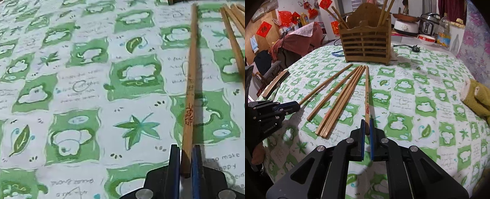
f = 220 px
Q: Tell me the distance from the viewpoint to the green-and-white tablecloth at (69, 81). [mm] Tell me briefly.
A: The depth of the green-and-white tablecloth at (69, 81) is 198 mm.
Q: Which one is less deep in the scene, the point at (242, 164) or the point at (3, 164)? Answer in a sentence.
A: Of the point at (242, 164) and the point at (3, 164), the camera is closer to the point at (242, 164).
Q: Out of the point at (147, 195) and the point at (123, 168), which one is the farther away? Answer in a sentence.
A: When the point at (147, 195) and the point at (123, 168) are compared by camera distance, the farther is the point at (123, 168).
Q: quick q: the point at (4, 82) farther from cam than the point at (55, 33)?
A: no
